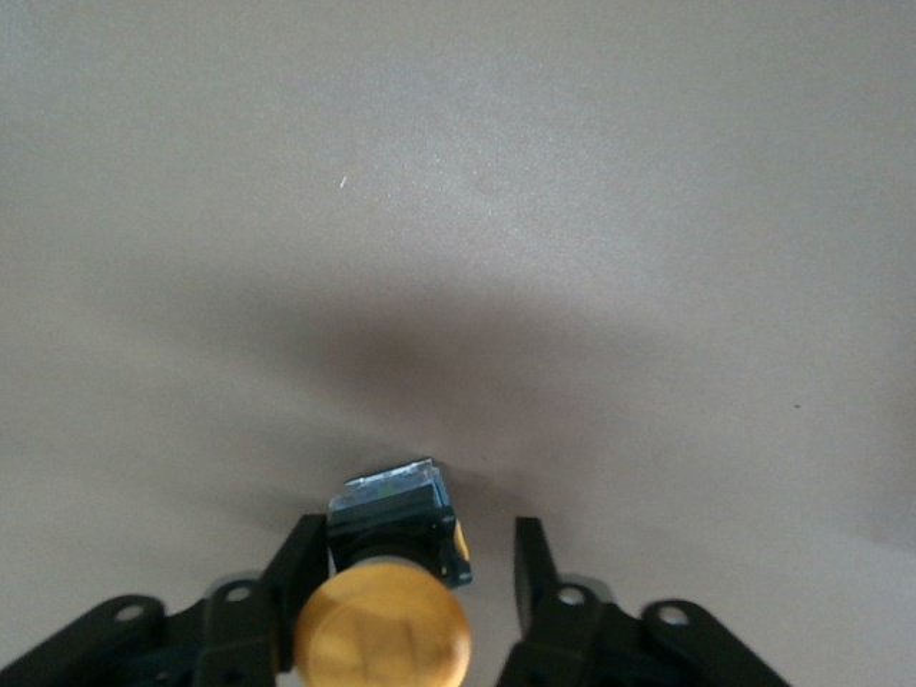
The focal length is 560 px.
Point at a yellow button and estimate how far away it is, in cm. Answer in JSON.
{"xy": [382, 626], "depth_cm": 11.7}
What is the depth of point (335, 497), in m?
0.180
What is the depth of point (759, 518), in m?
0.198
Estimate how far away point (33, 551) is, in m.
0.202
